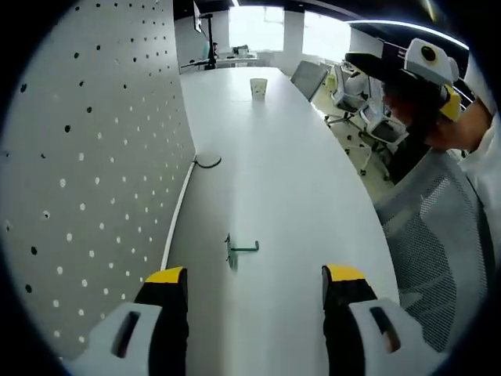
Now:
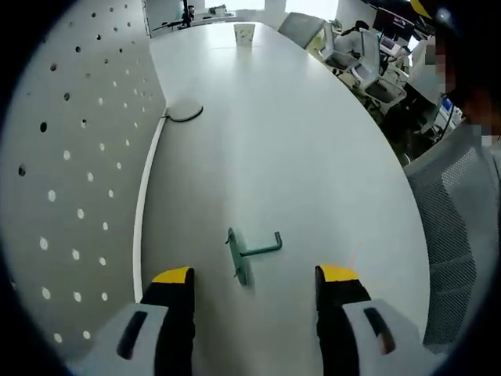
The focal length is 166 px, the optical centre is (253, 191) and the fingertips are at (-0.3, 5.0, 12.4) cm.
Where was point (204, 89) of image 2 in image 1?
[224, 140]
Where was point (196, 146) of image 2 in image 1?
[215, 186]
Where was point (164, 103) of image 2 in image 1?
[194, 149]
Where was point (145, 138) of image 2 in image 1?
[177, 179]
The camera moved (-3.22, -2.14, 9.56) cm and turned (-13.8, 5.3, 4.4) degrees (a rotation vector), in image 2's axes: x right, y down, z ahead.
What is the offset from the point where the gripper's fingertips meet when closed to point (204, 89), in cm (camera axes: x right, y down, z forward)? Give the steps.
In image 1: (224, 140)
Lens distortion: too large to triangulate
Depth by eye ≈ 23.3 cm
Right of the camera ≈ -8.2 cm
Down from the camera ≈ -17.1 cm
From the fingertips = (right, down, depth) - fingertips = (-8.2, -17.1, 23.3) - (-0.3, 5.0, 12.4) = (-7.9, -22.1, 10.9) cm
If I closed now, would that point be between the fingertips? no
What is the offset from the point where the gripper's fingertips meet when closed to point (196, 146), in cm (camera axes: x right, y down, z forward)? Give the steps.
In image 1: (215, 186)
Lens distortion: small
With the camera's turn undone = (215, 186) rotated by (13.8, -5.3, -4.4) degrees = (195, 148)
Shift in y = 148 - 146 = 2 px, too small to triangulate
Depth by eye ≈ 17.6 cm
Right of the camera ≈ -6.4 cm
Down from the camera ≈ -5.1 cm
From the fingertips = (right, down, depth) - fingertips = (-6.4, -5.1, 17.6) - (-0.3, 5.0, 12.4) = (-6.1, -10.1, 5.2) cm
If I closed now, would that point be between the fingertips? no
